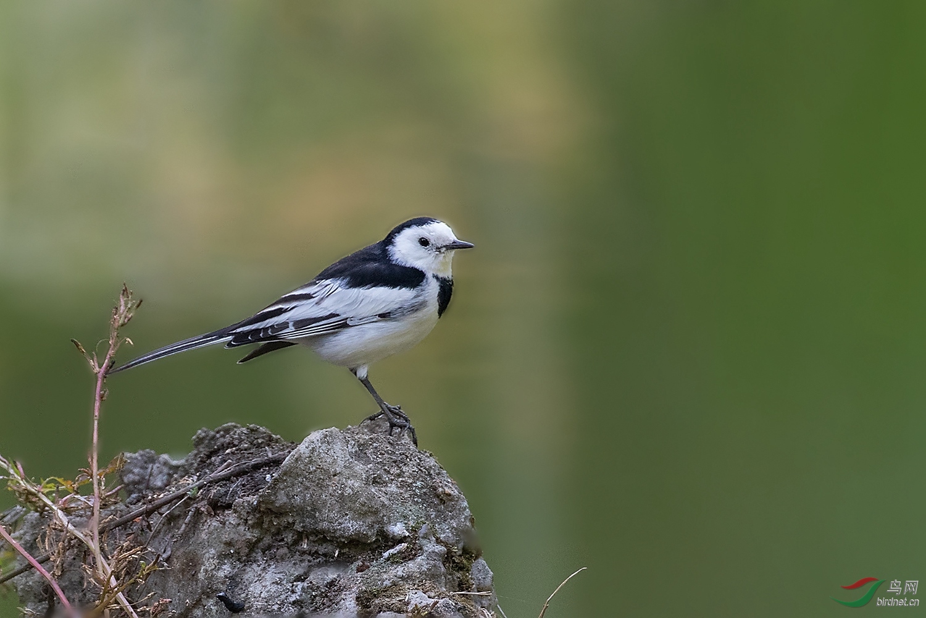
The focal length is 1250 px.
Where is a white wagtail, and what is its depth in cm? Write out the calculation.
Position in the image: (355, 308)
Edge pixels: (113, 372), (471, 245)
Apparent size = sqrt((471 - 113)^2 + (372 - 245)^2) = 380 px
Actual size: about 17.5 cm
Depth = focal length * actual size / apparent size = 1250 * 17.5 / 380 = 57.6 cm
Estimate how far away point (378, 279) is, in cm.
58.0
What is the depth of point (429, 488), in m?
0.466
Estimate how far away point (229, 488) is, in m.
0.469
